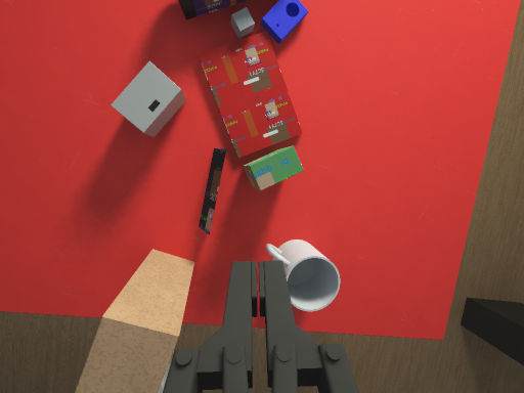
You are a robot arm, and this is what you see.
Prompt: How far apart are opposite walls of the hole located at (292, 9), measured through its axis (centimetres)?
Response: 2.2 centimeters

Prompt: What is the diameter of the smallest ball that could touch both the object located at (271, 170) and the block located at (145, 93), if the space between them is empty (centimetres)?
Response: 13.9 centimeters

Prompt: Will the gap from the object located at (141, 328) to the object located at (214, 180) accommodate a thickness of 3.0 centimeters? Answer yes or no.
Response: yes

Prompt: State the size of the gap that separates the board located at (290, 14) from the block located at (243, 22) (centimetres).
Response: 1.7 centimeters

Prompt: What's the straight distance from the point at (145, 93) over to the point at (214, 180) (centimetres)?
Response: 15.7 centimeters

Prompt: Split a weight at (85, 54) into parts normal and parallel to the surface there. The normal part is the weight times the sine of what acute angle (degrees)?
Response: 90 deg

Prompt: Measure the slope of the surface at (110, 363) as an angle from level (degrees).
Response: 0 deg

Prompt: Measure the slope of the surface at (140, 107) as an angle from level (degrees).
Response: 0 deg

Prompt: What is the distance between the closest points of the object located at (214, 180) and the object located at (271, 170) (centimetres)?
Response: 3.4 centimeters

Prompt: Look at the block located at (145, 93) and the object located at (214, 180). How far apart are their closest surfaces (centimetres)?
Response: 8.3 centimeters

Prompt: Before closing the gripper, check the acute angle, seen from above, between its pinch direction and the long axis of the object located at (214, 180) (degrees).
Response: 77 deg

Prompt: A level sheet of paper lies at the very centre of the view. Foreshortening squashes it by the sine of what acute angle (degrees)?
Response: 79 deg

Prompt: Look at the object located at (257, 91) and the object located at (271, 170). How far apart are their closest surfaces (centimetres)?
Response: 1.1 centimeters

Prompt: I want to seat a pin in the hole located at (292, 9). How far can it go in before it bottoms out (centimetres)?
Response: 1.6 centimeters

